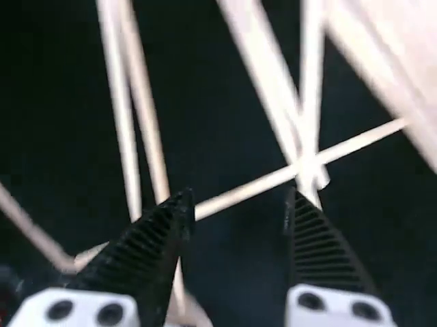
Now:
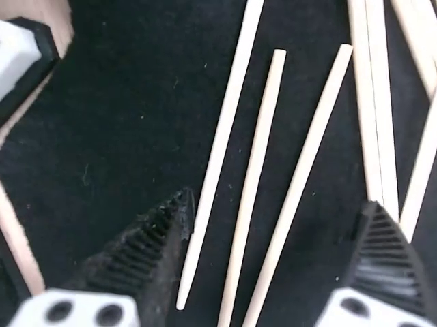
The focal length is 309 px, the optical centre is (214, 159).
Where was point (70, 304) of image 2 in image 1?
on the gripper
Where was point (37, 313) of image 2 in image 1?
on the gripper
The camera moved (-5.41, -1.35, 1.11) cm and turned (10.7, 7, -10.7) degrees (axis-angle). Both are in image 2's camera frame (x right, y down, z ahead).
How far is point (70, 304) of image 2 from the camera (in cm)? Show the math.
Match in image 1: it moves with the camera, so can't triangulate
Depth ≈ 7.3 cm
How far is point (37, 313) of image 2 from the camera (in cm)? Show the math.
Match in image 1: it moves with the camera, so can't triangulate
Depth ≈ 7.0 cm
